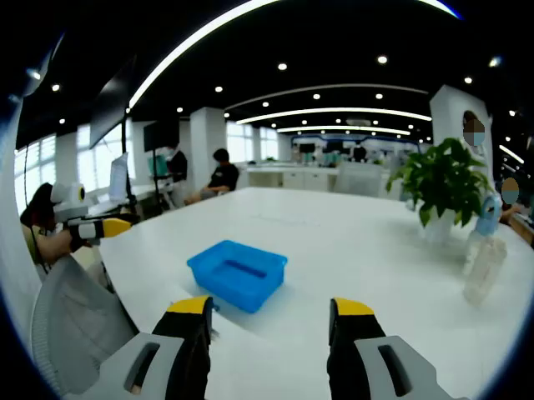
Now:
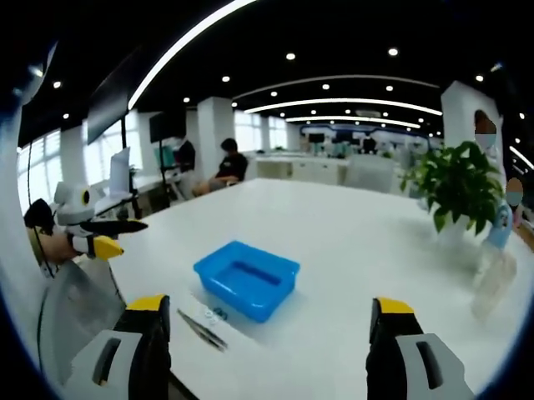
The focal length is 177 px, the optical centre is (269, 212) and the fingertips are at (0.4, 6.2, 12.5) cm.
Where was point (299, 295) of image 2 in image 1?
[288, 288]
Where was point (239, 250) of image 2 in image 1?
[230, 248]
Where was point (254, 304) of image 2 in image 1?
[244, 296]
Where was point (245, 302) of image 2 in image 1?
[236, 295]
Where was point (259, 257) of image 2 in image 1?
[250, 254]
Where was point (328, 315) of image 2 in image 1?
[317, 305]
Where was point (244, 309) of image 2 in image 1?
[235, 301]
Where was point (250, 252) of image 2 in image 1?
[241, 250]
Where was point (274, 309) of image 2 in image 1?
[265, 301]
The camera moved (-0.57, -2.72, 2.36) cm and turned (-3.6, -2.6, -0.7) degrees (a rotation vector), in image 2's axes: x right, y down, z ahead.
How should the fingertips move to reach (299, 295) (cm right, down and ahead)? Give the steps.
Same point in image 1: (288, 288)
Lens distortion: too large to triangulate
Estimated depth ≈ 29.9 cm
Right of the camera ≈ 5.5 cm
Down from the camera ≈ 15.3 cm
From the fingertips = (right, down, depth) - fingertips = (5.5, 15.3, 29.9) - (0.4, 6.2, 12.5) = (5.1, 9.1, 17.4) cm
Would the fingertips close on that exact spot? no
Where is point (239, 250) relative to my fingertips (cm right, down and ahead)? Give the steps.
Same point in image 1: (230, 248)
Lens distortion: small
Without the rotation = (230, 248) rotated by (3.6, 2.6, 0.7) degrees = (238, 236)
Shift in y = 236 - 250 = -14 px
Pixels from centre = 236 - 212 = 24 px
Depth = (focal length × move down - pixels from centre × move ahead) / shift = (177 × (-2.72) - 24 × 2.36) / (-14) = (-481.44 - 56.64) / (-14) = -538.08 / (-14) = 38.4 cm
Right of the camera ≈ -6.7 cm
Down from the camera ≈ 8.4 cm
From the fingertips = (right, down, depth) - fingertips = (-6.7, 8.4, 38.4) - (0.4, 6.2, 12.5) = (-7.1, 2.2, 25.9) cm
Would the fingertips close on that exact spot? no
